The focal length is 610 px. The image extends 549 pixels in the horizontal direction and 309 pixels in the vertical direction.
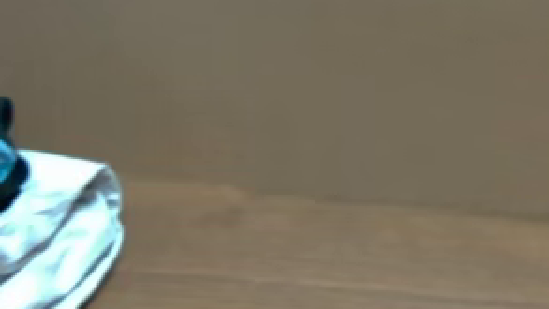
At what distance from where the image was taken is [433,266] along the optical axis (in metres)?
0.527

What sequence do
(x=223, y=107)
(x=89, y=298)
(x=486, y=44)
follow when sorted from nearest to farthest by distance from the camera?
(x=89, y=298) → (x=486, y=44) → (x=223, y=107)

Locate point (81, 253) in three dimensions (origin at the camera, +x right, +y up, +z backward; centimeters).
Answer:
(-13.4, -7.1, -45.6)

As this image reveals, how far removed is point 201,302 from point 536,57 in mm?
375

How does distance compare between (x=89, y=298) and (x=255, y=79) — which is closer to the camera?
(x=89, y=298)

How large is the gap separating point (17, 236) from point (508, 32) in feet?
1.415

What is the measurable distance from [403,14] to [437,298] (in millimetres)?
253

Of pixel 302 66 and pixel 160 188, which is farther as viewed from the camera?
pixel 160 188

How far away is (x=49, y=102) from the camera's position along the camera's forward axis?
24.07 inches

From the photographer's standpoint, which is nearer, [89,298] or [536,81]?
[89,298]

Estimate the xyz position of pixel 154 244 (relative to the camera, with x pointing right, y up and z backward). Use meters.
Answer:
(-0.097, -0.075, -0.530)

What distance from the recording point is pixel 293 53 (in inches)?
22.36

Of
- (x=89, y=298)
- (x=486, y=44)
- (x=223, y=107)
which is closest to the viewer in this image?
(x=89, y=298)

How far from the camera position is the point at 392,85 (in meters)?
0.575

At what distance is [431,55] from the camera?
55.8 cm

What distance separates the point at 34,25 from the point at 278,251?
29.2 cm

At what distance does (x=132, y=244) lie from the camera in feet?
1.729

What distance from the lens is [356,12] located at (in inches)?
21.48

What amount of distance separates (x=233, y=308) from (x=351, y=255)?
0.415 feet

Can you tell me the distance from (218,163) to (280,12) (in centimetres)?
16.7

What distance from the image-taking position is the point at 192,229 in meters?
0.557

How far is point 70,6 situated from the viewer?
1.858 feet

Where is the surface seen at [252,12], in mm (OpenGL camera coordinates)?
(-17, 126, -554)
